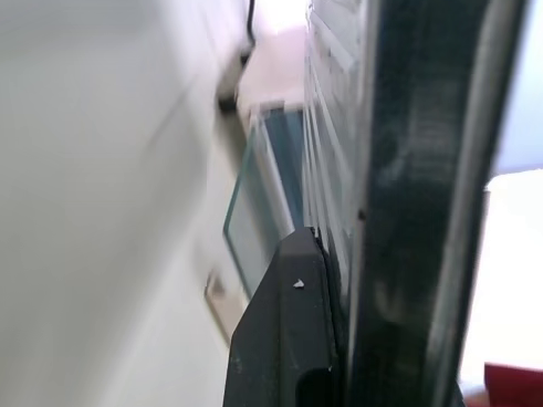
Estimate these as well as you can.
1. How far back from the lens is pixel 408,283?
The camera is 5.2 centimeters from pixel 408,283.
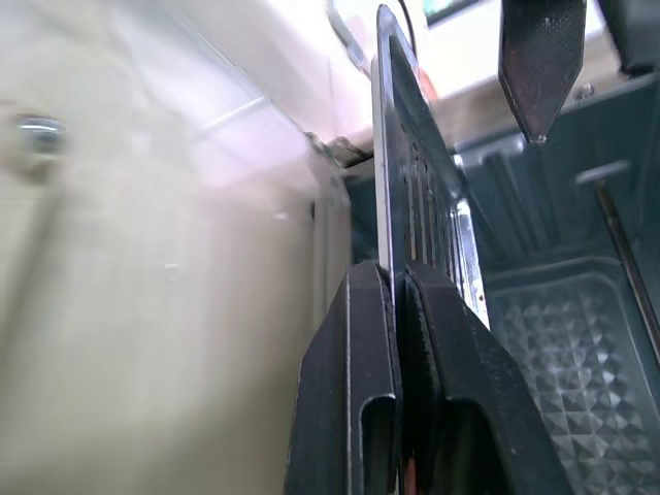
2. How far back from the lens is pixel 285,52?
The camera is 32.9 centimeters from pixel 285,52.
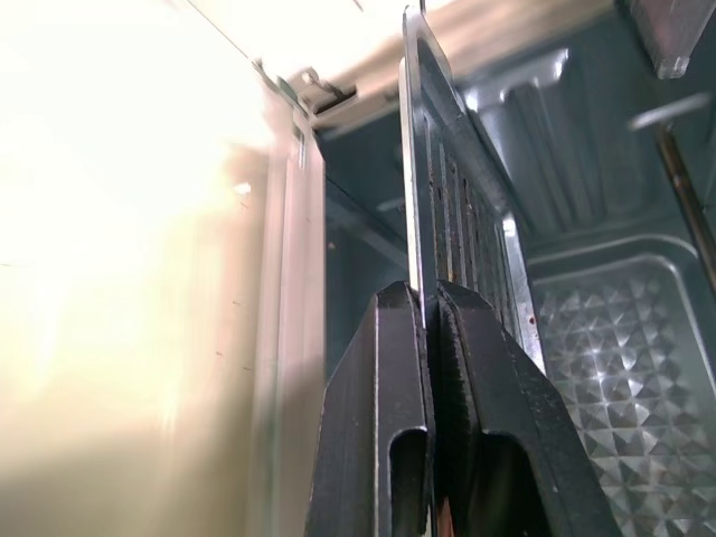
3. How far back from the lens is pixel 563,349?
The camera is 31.1 centimeters from pixel 563,349.
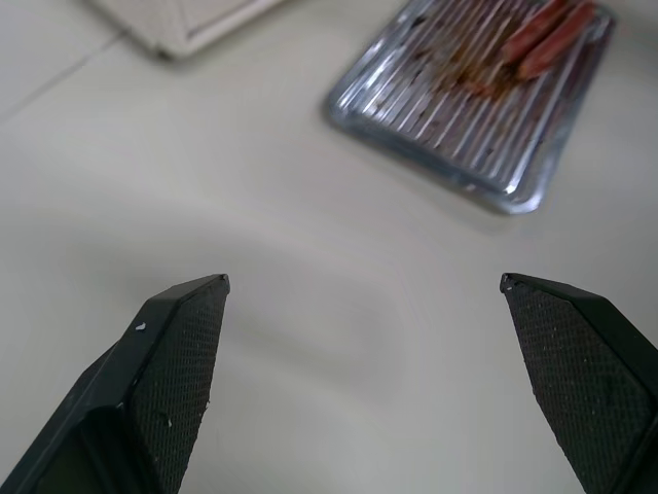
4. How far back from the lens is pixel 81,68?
The camera is 24.6 centimeters from pixel 81,68.
